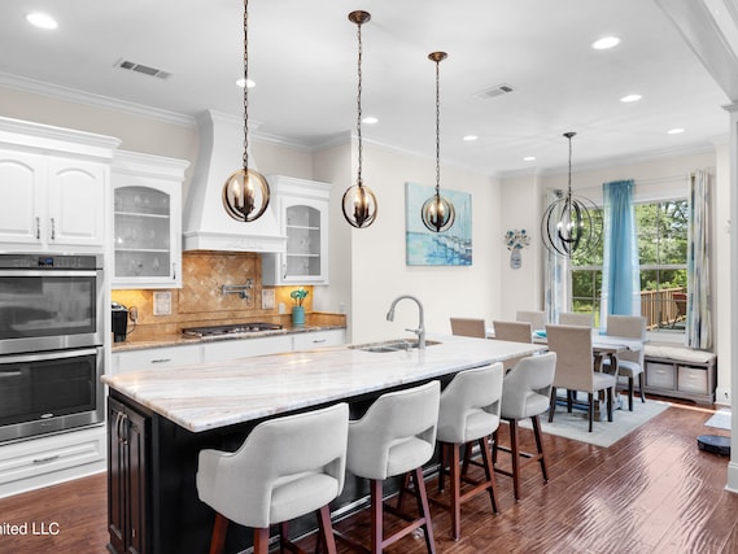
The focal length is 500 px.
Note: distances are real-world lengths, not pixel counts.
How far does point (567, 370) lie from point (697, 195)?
298cm

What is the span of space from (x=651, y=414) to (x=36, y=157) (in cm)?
594

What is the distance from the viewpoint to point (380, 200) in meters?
5.68

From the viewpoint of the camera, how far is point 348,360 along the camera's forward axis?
2998 mm

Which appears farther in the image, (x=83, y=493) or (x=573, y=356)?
(x=573, y=356)

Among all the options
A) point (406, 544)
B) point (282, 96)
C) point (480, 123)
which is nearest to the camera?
point (406, 544)

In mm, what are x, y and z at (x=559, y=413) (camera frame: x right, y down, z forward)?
(1978, 1413, 5230)

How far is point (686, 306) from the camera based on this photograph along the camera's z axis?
6.18 metres

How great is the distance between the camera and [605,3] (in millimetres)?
2802

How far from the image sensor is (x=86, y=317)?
3.59 metres

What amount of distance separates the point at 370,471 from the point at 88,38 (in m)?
3.09

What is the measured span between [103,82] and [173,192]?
989mm

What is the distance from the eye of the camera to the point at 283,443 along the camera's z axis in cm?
177

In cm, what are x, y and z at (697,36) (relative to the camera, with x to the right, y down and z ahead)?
(158, -116, 244)

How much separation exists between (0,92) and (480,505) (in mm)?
4480

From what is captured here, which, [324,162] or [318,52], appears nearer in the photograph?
[318,52]

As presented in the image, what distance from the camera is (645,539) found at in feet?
9.08

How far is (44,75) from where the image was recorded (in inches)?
145

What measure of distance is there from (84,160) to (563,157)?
5.51m

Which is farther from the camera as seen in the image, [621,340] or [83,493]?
[621,340]

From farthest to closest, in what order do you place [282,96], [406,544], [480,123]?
1. [480,123]
2. [282,96]
3. [406,544]

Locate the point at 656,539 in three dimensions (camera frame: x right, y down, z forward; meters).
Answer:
(1.58, 1.43, 2.77)

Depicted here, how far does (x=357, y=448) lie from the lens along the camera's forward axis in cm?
223
